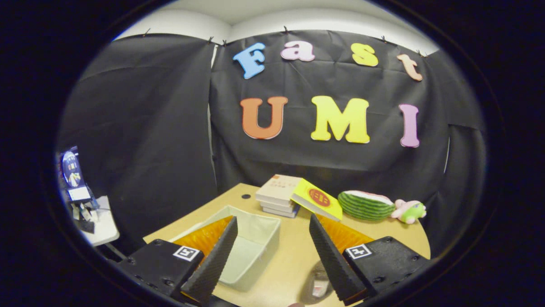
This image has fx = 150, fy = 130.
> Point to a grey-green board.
I don't see the grey-green board anywhere in the frame.
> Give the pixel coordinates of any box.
column 254, row 245
